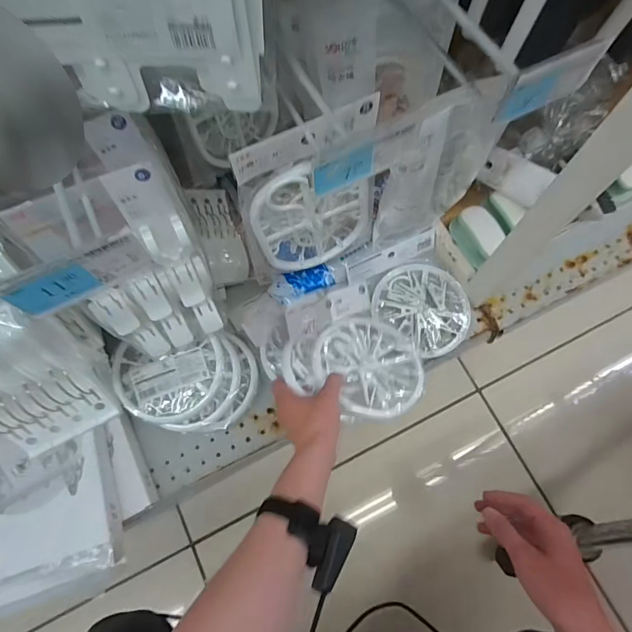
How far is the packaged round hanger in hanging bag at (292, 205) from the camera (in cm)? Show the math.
Opposite edges: (230, 163), (379, 98)
Real size ≈ 18.4 cm
Size in pixels = √((379 − 230)² + (163 − 98)²) = 163 px
Focal length ≈ 420 px
Depth = focal length × real size ÷ size in pixels = 420 × 18.4 ÷ 163 = 47.4 cm
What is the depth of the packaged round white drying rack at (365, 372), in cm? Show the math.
Opposite edges: (311, 367), (423, 367)
Real size ≈ 16.4 cm
Size in pixels = 423 − 311 = 112 px
Depth = focal length × real size ÷ size in pixels = 420 × 16.4 ÷ 112 = 61.5 cm
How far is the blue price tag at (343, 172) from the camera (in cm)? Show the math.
Opposite edges: (313, 183), (373, 158)
Real size ≈ 4.4 cm
Size in pixels = √((373 − 313)² + (183 − 158)²) = 65 px
Depth = focal length × real size ÷ size in pixels = 420 × 4.4 ÷ 65 = 28.4 cm
